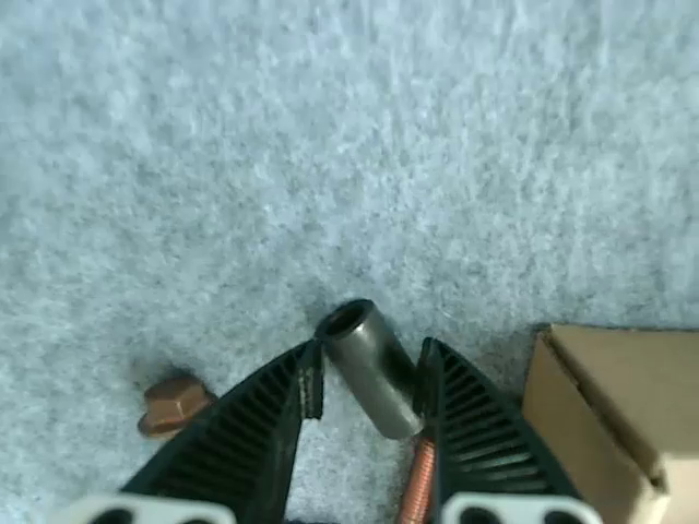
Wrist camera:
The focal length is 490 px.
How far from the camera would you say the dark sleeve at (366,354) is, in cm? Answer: ~11.9 centimeters.
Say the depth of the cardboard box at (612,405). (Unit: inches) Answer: ~3.9 inches.
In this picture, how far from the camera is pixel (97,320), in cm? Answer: ~12.8 centimeters.
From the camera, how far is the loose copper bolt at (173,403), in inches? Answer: ~4.8 inches.
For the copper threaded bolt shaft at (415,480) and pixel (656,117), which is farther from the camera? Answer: The copper threaded bolt shaft at (415,480).
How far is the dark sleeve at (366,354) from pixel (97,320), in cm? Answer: ~7.1 centimeters.
